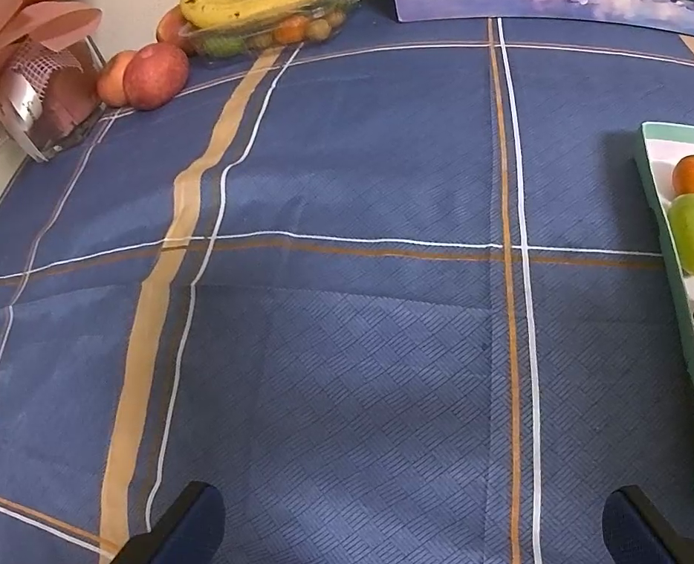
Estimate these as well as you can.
estimated depth of the apple seen at column 155, row 73:
41.5 centimetres
the spot at pixel column 132, row 470 camera distance:
22.9 centimetres
sensor-to-spot at pixel column 468, row 73 distance:
32.9 centimetres
Euclidean the spot at pixel column 132, row 470–the apple seen at column 155, row 73:
38.1 centimetres
the spot at pixel column 549, row 257 or the spot at pixel column 500, row 406 in front:
the spot at pixel column 500, row 406
